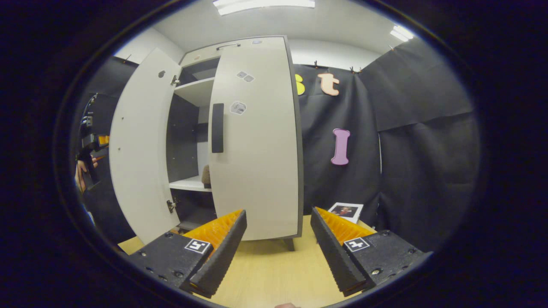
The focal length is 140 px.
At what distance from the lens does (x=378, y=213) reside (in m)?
0.848

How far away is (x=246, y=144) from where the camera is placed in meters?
0.357

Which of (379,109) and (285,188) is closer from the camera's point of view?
(285,188)

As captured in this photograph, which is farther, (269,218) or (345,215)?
(345,215)

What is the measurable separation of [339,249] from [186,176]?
679 mm

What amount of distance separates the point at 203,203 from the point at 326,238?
0.740 meters

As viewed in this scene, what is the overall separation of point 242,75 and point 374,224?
151.0 centimetres

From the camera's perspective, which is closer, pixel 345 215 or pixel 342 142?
pixel 345 215

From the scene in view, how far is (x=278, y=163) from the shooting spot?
377 mm

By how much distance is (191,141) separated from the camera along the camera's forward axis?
0.614 metres

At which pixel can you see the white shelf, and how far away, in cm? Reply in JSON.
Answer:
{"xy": [188, 185], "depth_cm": 41.6}

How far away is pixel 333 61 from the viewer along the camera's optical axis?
94.2 centimetres

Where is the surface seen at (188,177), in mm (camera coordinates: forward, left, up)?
(569, 422, -111)

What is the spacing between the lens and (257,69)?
1.180 feet

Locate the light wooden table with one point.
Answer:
[274,273]

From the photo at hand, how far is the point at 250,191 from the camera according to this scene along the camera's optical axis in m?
0.361

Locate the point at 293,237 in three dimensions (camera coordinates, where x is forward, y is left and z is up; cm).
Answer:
(39.1, -6.4, -30.8)

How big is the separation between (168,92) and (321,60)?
51.31 inches

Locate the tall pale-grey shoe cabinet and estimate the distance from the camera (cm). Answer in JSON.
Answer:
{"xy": [257, 141], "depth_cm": 36.3}

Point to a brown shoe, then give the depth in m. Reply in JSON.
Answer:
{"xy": [206, 176], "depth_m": 0.370}

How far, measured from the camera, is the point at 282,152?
14.89 inches
